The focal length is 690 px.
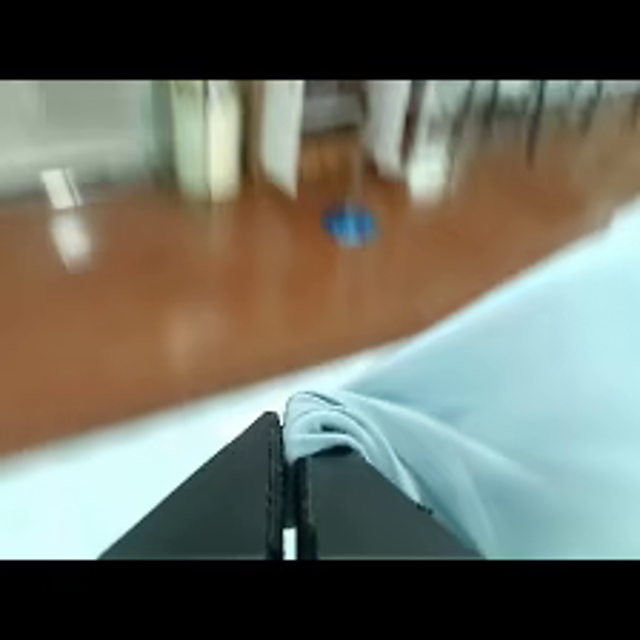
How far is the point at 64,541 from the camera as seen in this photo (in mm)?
734

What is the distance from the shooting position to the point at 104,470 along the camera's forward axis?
32.15 inches

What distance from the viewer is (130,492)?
2.603ft

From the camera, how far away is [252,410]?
36.27 inches

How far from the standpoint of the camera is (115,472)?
0.815m

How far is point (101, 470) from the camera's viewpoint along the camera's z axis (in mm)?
816

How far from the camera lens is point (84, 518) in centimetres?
76.0

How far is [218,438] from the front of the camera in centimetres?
87.5

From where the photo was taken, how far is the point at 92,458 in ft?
2.718
